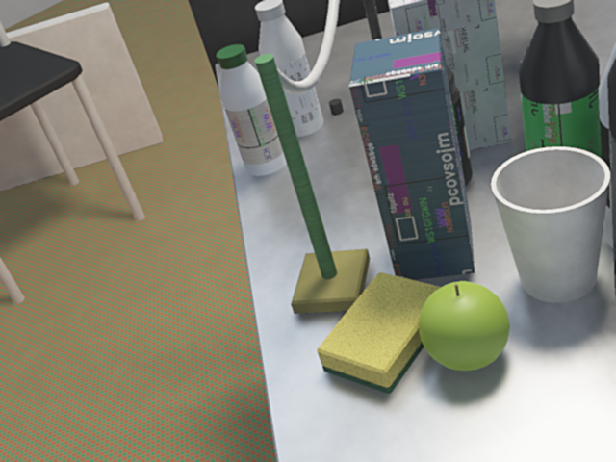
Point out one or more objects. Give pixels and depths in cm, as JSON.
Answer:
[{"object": "sponge", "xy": [377, 334], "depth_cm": 61.7}]

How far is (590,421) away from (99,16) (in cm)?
204.2

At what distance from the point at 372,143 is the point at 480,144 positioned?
249 millimetres

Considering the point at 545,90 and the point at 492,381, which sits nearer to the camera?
the point at 492,381

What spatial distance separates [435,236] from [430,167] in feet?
0.219

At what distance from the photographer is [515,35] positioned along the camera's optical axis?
1.017 m

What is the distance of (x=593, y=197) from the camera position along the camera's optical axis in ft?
1.859

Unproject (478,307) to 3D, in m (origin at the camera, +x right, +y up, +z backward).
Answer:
(0.120, -0.054, -0.567)

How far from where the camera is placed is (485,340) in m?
0.563

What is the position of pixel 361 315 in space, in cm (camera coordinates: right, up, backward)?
(4.2, -6.6, -63.9)

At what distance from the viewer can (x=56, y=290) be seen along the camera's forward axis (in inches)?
79.70

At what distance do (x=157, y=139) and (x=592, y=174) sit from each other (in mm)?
2038

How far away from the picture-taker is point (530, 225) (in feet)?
1.907

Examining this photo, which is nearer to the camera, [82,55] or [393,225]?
[393,225]

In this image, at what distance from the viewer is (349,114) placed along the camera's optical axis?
37.77 inches

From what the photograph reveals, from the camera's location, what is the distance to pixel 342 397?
0.609m

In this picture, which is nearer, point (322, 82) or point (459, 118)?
point (459, 118)

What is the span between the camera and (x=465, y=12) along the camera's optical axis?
0.745 m
